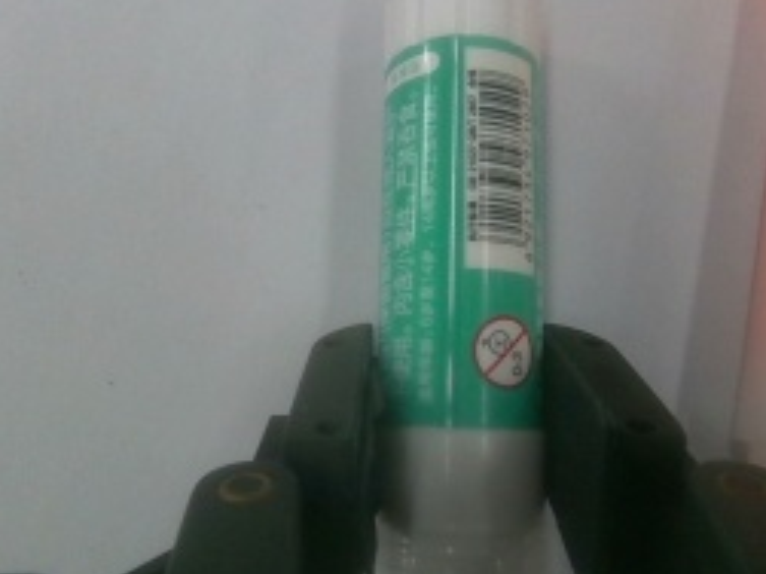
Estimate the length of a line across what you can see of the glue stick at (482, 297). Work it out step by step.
True size ~ 2.1 cm
Endpoints: (383, 297), (538, 297)
Apparent size = 538 - 383 = 155 px
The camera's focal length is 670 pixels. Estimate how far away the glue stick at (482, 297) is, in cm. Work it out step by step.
Depth = focal length * true size / apparent size = 670 * 2.1 / 155 = 9.1 cm
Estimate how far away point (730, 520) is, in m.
0.06
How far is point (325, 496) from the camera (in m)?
0.07
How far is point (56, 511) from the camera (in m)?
0.12
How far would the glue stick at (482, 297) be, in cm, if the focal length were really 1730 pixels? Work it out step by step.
Depth = focal length * true size / apparent size = 1730 * 2.1 / 155 = 23.4 cm
